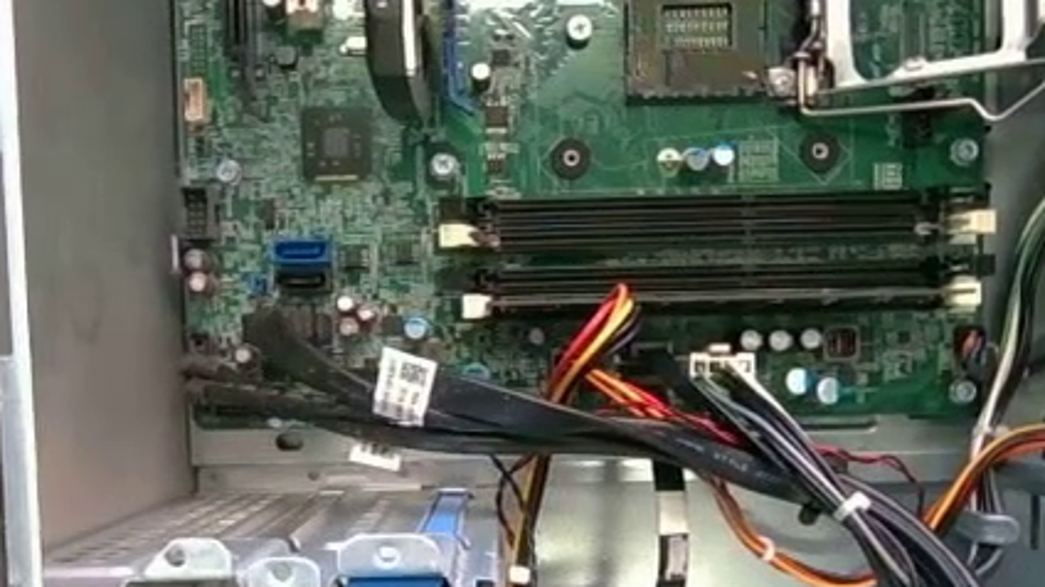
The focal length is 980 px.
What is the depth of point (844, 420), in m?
0.303
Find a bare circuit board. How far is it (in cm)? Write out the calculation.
Pixel: (577, 136)
Opposite edges: (183, 129), (982, 129)
Apparent size = 982 − 183 = 799 px
Actual size ≈ 24.1 cm
Distance = focal length × actual size / apparent size = 980 × 24.1 / 799 = 29.6 cm
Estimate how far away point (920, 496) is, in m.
0.276
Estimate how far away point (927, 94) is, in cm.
28.4
